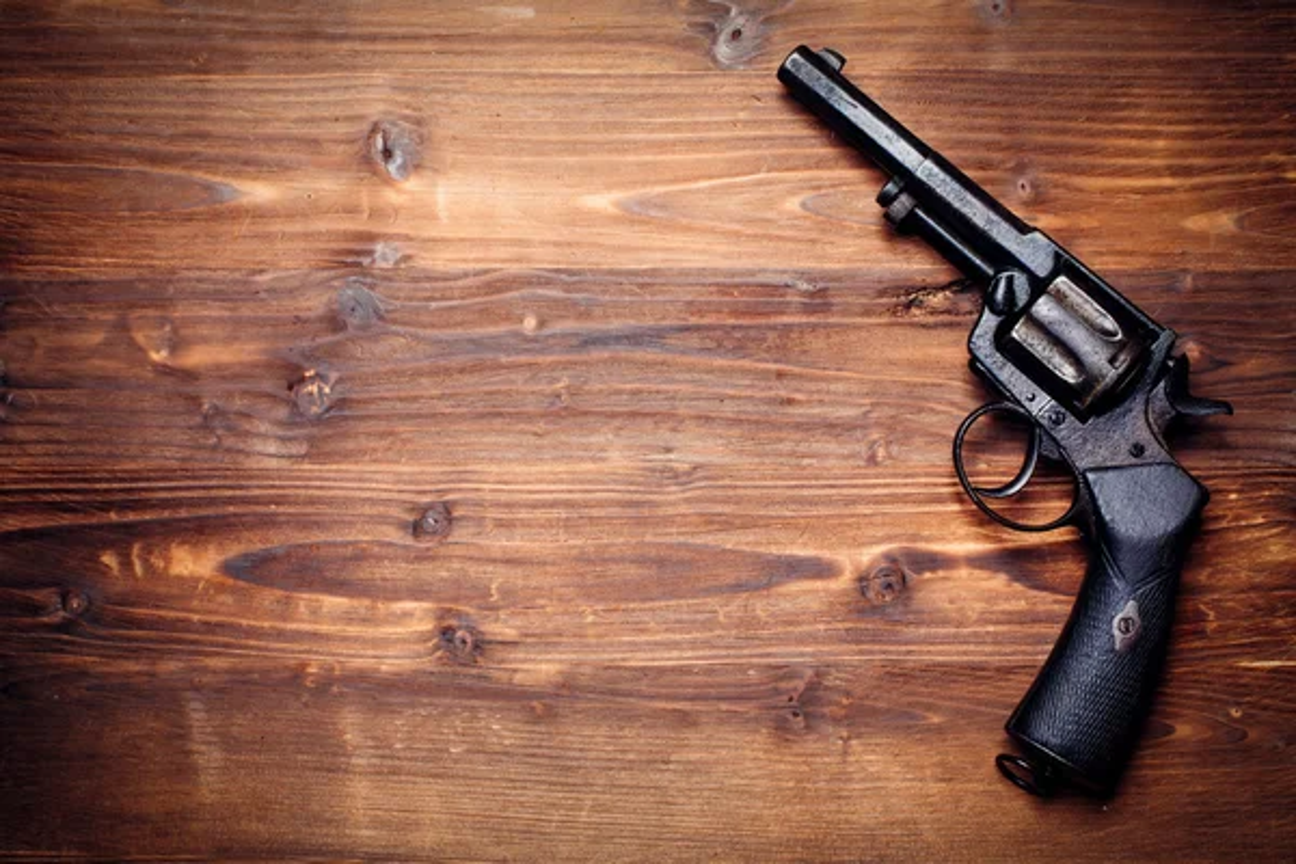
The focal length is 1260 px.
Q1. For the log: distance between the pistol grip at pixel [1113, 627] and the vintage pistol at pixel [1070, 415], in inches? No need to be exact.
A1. 3 inches.

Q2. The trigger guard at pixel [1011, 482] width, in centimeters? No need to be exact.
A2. 3 centimeters.

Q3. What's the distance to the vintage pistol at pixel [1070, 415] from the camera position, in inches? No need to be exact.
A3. 16 inches.

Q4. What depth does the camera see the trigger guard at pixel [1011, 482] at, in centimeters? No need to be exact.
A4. 42 centimeters.

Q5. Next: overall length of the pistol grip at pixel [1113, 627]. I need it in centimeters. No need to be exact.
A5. 10 centimeters.

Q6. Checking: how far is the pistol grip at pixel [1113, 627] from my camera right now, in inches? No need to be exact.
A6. 15 inches.

